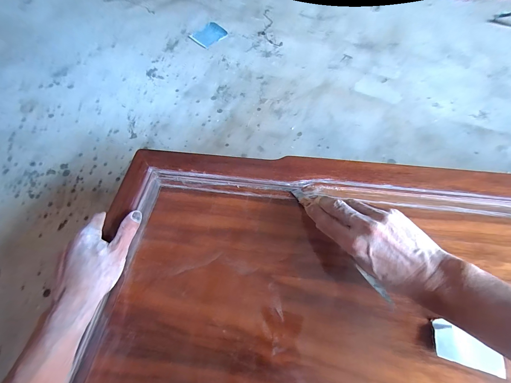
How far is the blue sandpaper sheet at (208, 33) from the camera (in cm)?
97.6
